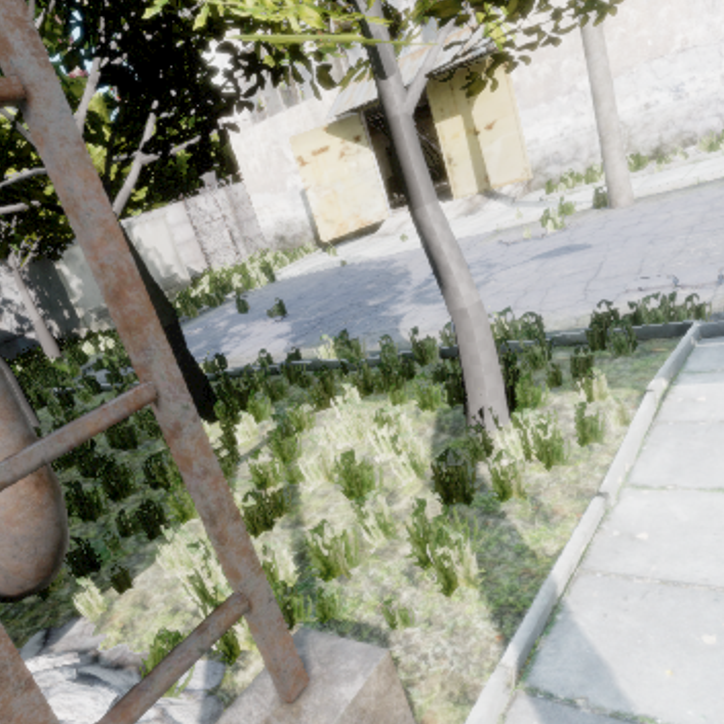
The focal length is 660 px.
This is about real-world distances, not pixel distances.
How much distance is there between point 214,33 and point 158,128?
1.37m

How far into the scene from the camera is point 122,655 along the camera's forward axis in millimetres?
4565

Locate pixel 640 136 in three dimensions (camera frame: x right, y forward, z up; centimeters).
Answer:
(794, 2031, 640)

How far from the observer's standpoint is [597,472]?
16.9 ft

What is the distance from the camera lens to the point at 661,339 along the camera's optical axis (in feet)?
23.9

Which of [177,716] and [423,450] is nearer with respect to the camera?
[177,716]

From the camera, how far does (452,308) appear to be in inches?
244

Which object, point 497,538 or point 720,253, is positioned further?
point 720,253

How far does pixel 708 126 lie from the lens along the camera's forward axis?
1937cm

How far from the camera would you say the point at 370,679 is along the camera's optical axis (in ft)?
9.55

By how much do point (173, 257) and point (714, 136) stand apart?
18490 millimetres

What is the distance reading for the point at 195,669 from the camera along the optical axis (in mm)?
4187

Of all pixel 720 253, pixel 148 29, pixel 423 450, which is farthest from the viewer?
pixel 720 253

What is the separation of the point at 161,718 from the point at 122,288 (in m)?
2.68

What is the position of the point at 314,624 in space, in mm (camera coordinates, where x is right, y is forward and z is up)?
(-327, 4320, -1793)

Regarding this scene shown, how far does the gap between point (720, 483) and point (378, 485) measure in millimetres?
2677

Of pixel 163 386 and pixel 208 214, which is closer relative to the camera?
pixel 163 386

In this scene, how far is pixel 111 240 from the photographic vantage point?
2.35 m

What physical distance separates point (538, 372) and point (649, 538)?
336 centimetres

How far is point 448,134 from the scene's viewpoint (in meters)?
23.3

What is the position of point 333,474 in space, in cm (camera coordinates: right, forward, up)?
(-29, 620, -110)

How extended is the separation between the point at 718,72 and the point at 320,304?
12449mm

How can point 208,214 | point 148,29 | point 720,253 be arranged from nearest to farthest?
point 148,29, point 720,253, point 208,214
